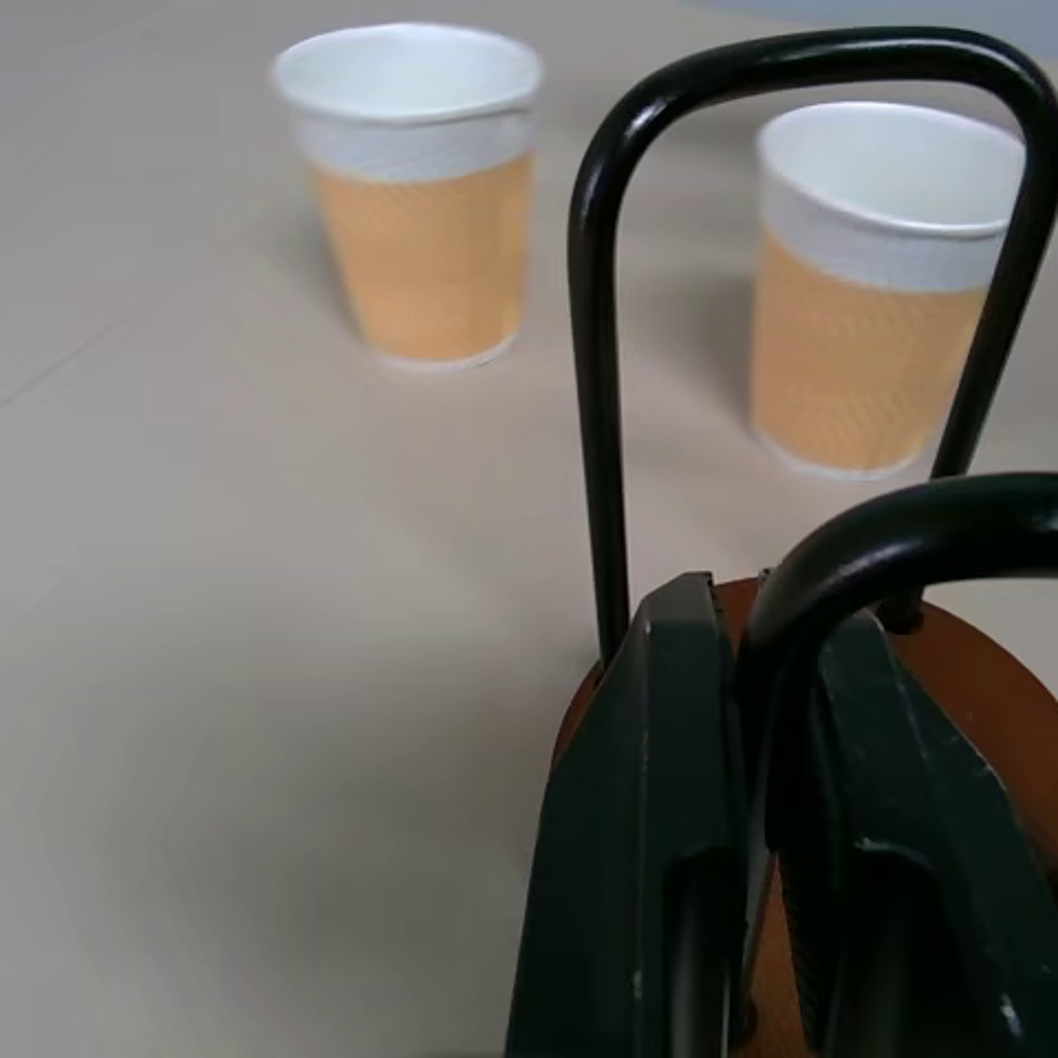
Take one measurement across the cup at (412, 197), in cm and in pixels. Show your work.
Actual size ≈ 6.2 cm
Edges: (318, 197), (530, 197)
Size in the image = 530 − 318 = 212 px
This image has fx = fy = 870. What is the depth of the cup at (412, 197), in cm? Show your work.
Distance from the camera = focal length × actual size ÷ size in the image = 870 × 6.2 ÷ 212 = 25.4 cm
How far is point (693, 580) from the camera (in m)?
0.09
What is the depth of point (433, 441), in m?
0.27
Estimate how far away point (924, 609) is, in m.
0.18
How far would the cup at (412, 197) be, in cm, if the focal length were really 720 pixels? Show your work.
Distance from the camera = focal length × actual size ÷ size in the image = 720 × 6.2 ÷ 212 = 21.1 cm
